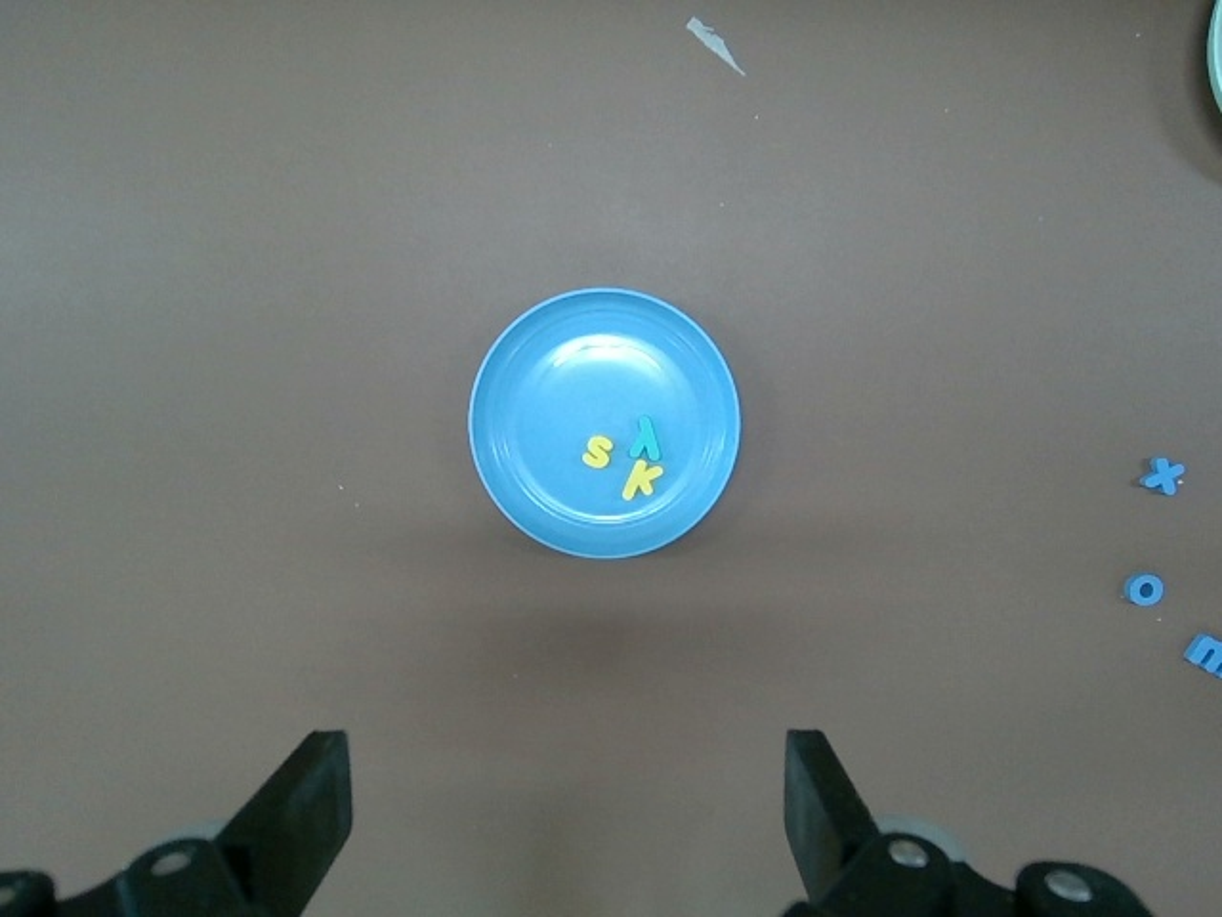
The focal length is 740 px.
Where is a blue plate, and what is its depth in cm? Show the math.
Position in the image: (604, 390)
Edge pixels: (468, 423), (739, 423)
Apparent size = 739 - 468 = 271 px
Physical size ~ 19.7 cm
Depth = focal length * physical size / apparent size = 740 * 19.7 / 271 = 53.8 cm
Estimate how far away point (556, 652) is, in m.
0.59
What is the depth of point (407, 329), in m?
0.56
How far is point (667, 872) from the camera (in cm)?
60.6
